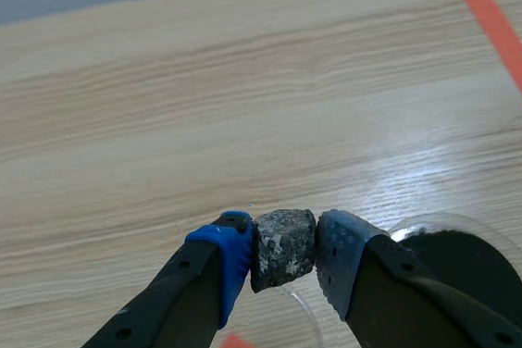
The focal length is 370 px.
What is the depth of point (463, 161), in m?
0.226
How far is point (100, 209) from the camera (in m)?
0.233
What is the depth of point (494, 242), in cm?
20.5
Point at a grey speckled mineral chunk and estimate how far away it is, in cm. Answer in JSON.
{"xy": [284, 253], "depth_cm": 14.1}
